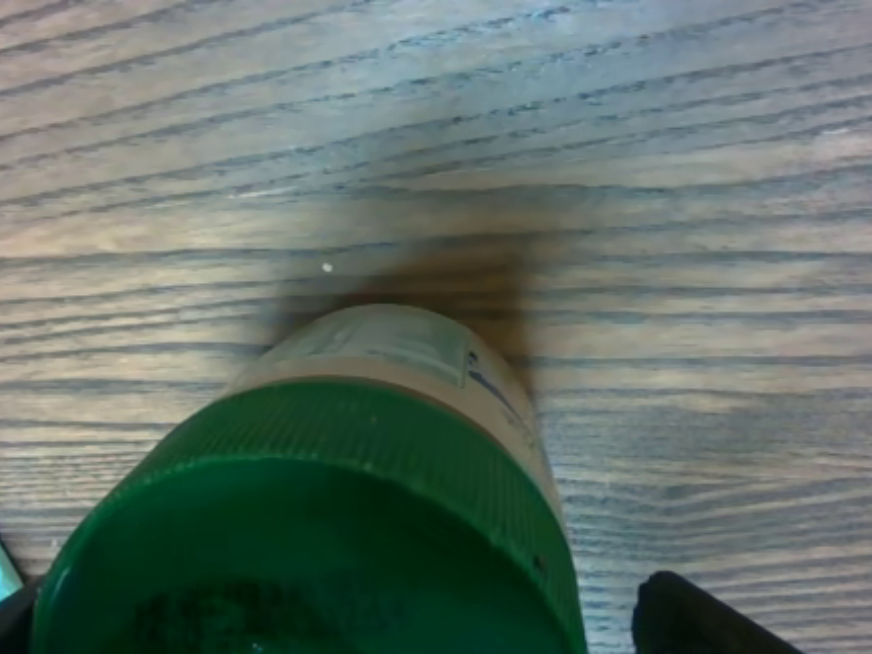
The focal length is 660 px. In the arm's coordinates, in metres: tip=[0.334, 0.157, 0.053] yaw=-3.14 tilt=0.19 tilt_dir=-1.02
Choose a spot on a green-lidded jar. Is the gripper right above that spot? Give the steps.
Green-lidded jar: at (314, 578)
Where the gripper would land: (412, 444)
Error right in the image: about -0.004 m
Error up in the image: about 0.020 m (as if seen from straight overhead; perspective puts the point's pixel below the landing spot)
Image right, in the arm's axes = (cos(yaw), sin(yaw)) = (cos(-3.14), sin(-3.14)) = (-1.000, -0.002)
Image up, in the arm's axes = (-sin(yaw), cos(yaw)) = (0.002, -1.000)
Move = error right * image right + error up * image up = -0.004 * (-1.000, -0.002) + 0.020 * (0.002, -1.000) = (0.004, -0.020) m
Goal = tip + move = (0.334, 0.157) + (0.004, -0.020) = (0.338, 0.137) m
Length of the move = sqrt(0.004^2 + (-0.020)^2) = 0.02040 m
Lined up (within 0.02 m)? 0.02040 >= 0.02, so no
